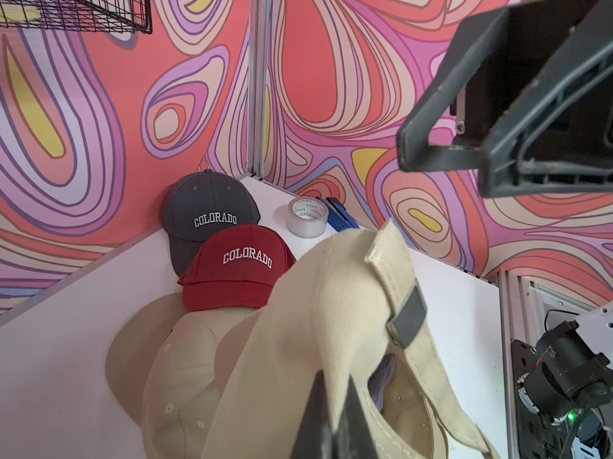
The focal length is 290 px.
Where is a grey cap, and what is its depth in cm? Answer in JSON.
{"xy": [205, 208], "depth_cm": 55.9}
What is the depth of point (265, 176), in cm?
92.2
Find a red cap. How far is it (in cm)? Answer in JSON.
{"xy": [242, 266], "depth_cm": 46.1}
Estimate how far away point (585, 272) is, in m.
0.65
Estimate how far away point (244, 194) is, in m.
0.62
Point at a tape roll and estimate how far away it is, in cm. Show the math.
Pixel: (308, 217)
Edge pixels: (286, 214), (327, 221)
Apparent size = √((327 - 286)² + (221 - 214)²) = 42 px
Real size ≈ 9.8 cm
Depth = focal length · real size / apparent size = 290 · 9.8 / 42 = 67.7 cm
